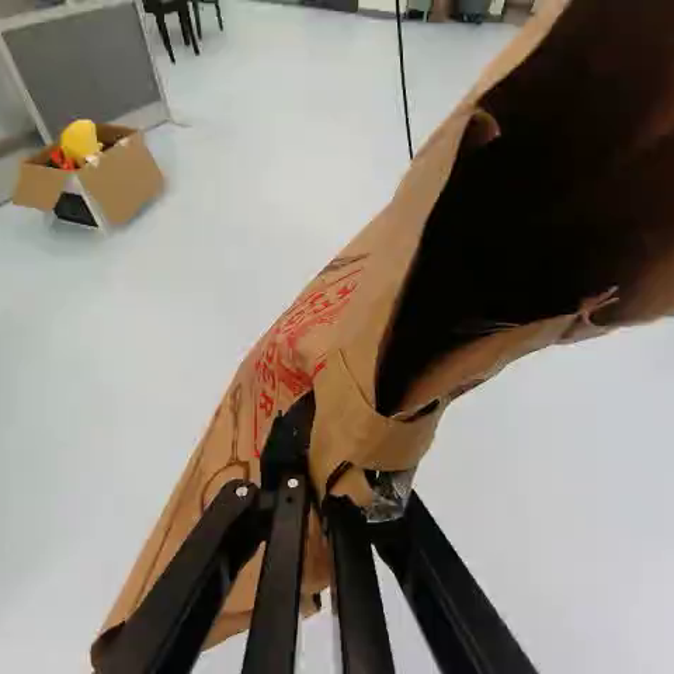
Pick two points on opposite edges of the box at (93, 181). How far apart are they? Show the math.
Real size ≈ 57.5 cm
Endpoints: (34, 208), (151, 156)
Size in the image = √((151 - 34)² + (208 - 156)²) = 128 px
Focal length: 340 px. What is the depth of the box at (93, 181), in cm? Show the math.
Distance from the camera = focal length · real size / size in the image = 340 · 57.5 / 128 = 152.7 cm
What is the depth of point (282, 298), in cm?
133.2
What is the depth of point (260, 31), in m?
4.38
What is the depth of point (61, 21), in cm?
152.3
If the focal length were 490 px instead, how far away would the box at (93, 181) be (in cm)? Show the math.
Distance from the camera = focal length · real size / size in the image = 490 · 57.5 / 128 = 220.1 cm
